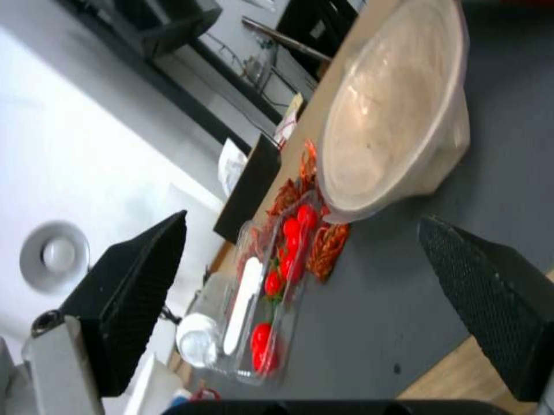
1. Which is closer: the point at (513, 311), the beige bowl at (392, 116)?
the point at (513, 311)
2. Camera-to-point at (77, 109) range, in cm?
about 76.7 cm
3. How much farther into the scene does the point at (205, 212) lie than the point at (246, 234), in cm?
about 32.6 cm
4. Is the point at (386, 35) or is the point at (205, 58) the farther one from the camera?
the point at (205, 58)
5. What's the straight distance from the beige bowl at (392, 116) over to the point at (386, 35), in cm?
about 6.7 cm
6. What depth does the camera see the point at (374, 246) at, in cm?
about 27.6 cm
